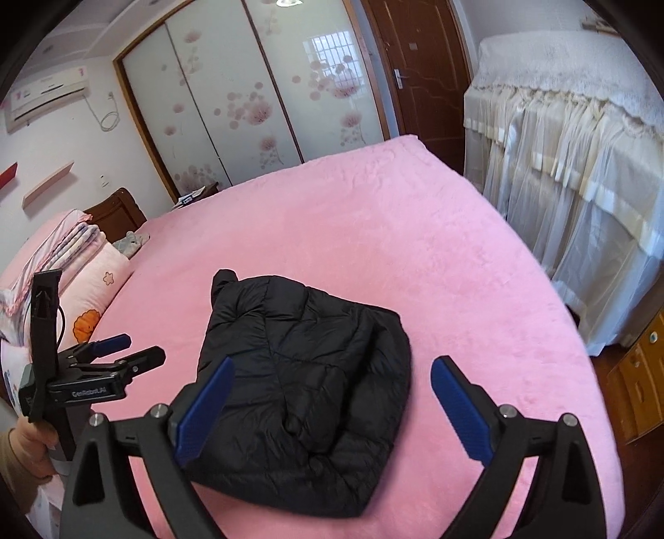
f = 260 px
Q: Depth-wise, how much farther is pixel (439, 105) than pixel (182, 236)? A rough figure will do. Say it as you would aloud.
A: eight hundred ninety-eight millimetres
Q: What's the distance to pixel (423, 126) from the camera position? A rough figure will do. Say it as you would aloud.
A: two thousand one hundred ninety-eight millimetres
Q: Which is at a greater distance from the camera, pixel (351, 155) or pixel (518, 374)?
A: pixel (351, 155)
Q: Depth estimate for pixel (156, 122), please. A rough figure will do. Say it as you would aloud.
A: one thousand six hundred twenty-seven millimetres
Q: how far away is pixel (396, 408) from the camera in this shot
A rough figure will do. Say it as you would aloud.
A: two hundred sixty-seven millimetres
Q: For the log: distance between pixel (518, 374) and pixel (182, 236)? A rough figure will do. Say it as you would aloud.
A: one thousand three hundred sixty-six millimetres
